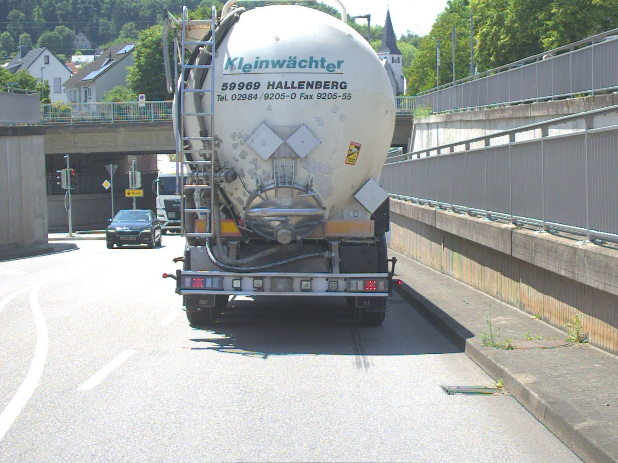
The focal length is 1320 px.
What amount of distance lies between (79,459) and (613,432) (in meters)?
3.26

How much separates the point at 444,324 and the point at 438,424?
773cm

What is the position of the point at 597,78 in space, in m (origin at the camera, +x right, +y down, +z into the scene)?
(6.54, -3.43, 29.96)

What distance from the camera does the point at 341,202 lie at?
47.4 ft

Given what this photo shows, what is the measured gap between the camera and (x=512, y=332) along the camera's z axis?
47.2 feet

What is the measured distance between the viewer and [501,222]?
20.1 metres

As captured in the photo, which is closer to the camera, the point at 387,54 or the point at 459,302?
the point at 387,54

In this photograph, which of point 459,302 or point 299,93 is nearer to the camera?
point 299,93

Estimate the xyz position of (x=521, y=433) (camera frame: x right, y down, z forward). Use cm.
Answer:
(143, 135, 893)

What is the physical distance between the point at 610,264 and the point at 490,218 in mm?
9770

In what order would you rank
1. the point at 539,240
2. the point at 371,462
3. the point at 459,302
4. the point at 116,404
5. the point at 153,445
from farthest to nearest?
the point at 459,302, the point at 539,240, the point at 116,404, the point at 153,445, the point at 371,462

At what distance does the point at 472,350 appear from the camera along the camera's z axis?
13.9 m

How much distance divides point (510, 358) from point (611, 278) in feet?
3.86

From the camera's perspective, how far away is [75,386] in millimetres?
11173

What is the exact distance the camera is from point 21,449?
826 cm

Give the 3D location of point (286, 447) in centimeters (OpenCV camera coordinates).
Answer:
(-14, 137, 841)

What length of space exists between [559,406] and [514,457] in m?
1.30

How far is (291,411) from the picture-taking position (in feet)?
32.6

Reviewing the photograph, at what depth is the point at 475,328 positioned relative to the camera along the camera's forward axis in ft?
49.7

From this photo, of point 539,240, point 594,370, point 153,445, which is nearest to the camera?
point 153,445

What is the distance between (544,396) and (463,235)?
587 inches

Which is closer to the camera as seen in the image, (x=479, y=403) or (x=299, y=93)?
(x=479, y=403)

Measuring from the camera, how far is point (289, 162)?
14.0 m
